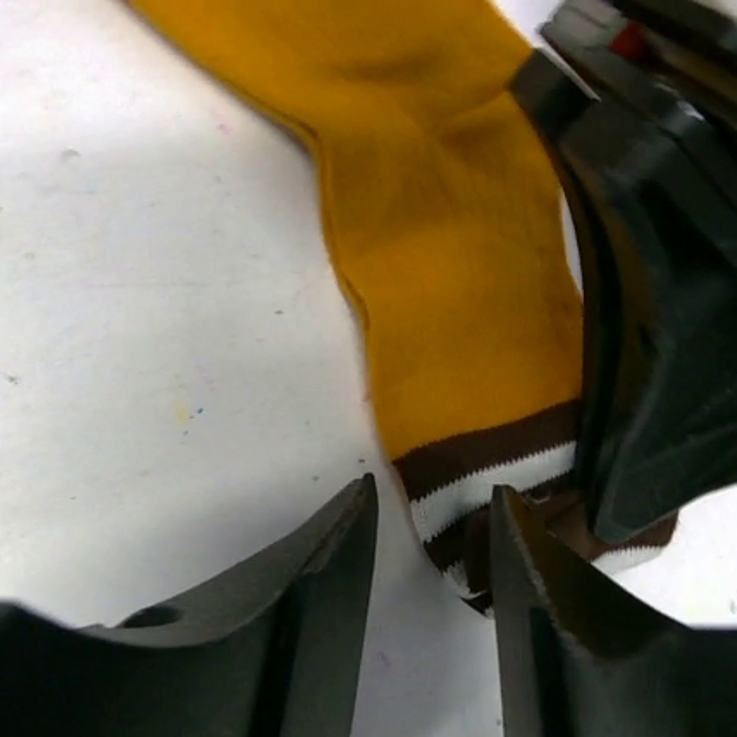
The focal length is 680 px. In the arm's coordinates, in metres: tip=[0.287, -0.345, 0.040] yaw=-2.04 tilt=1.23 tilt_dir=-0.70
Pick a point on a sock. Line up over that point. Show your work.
Sock: at (439, 193)
Where the gripper would land: (375, 512)
Offset right in the image ~ 0.010 m
Offset up in the image ~ 0.090 m
Image right, in the arm's axes = (cos(yaw), sin(yaw)) = (cos(-2.04), sin(-2.04)) = (-0.452, -0.892)
Image up, in the arm's axes = (-sin(yaw), cos(yaw)) = (0.892, -0.452)
Move = offset right * image right + offset up * image up = 0.010 * (-0.452, -0.892) + 0.090 * (0.892, -0.452) = (0.076, -0.050) m
New position = tip + move = (0.287, -0.345) + (0.076, -0.050) = (0.363, -0.395) m
Length of the move = sqrt(0.076**2 + (-0.050)**2) = 0.091 m
Lined up before moving (within 0.02 m)? 0.091 >= 0.02, so no
